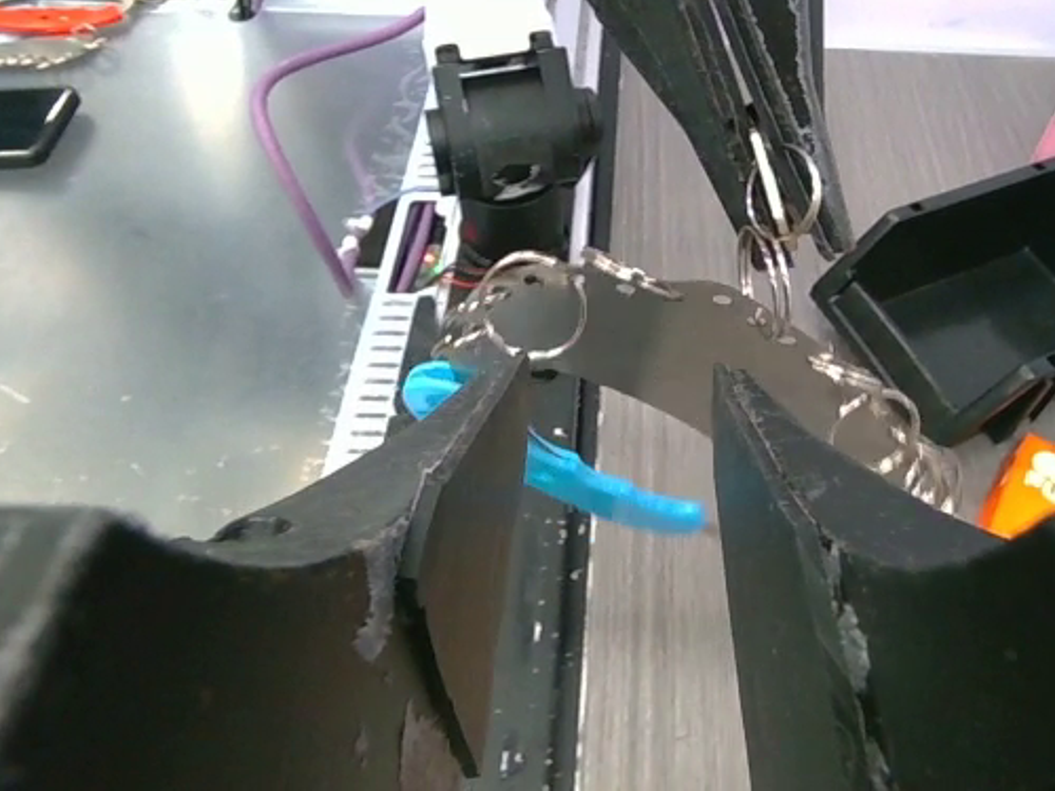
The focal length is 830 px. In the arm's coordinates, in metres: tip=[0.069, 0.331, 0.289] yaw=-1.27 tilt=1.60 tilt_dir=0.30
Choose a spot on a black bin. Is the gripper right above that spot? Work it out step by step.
Black bin: pixel (1001, 294)
Going straight down, the gripper lands at: (596, 748)
Gap right in the picture ≈ 0.245 m
Gap up in the picture ≈ 0.255 m
Picture right, in the arm's axes = (cos(yaw), sin(yaw)) = (cos(-1.27), sin(-1.27)) = (0.296, -0.955)
Picture up, in the arm's axes = (-sin(yaw), cos(yaw)) = (0.955, 0.296)
Move = gap right * picture right + gap up * picture up = 0.245 * (0.296, -0.955) + 0.255 * (0.955, 0.296) = (0.316, -0.158) m
Goal = tip + move = (0.069, 0.331) + (0.316, -0.158) = (0.385, 0.173) m
Length of the move = sqrt(0.316^2 + (-0.158)^2) = 0.353 m
Lined up (within 0.02 m)? 0.353 >= 0.02, so no
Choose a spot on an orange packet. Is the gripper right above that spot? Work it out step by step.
Orange packet: pixel (1047, 475)
Going straight down, the gripper lands at: (596, 748)
Gap right in the picture ≈ 0.223 m
Gap up in the picture ≈ 0.118 m
Picture right, in the arm's axes = (cos(yaw), sin(yaw)) = (cos(-1.27), sin(-1.27)) = (0.296, -0.955)
Picture up, in the arm's axes = (-sin(yaw), cos(yaw)) = (0.955, 0.296)
Move = gap right * picture right + gap up * picture up = 0.223 * (0.296, -0.955) + 0.118 * (0.955, 0.296) = (0.179, -0.178) m
Goal = tip + move = (0.069, 0.331) + (0.179, -0.178) = (0.248, 0.153) m
Length of the move = sqrt(0.179^2 + (-0.178)^2) = 0.252 m
Lined up (within 0.02 m)? 0.252 >= 0.02, so no
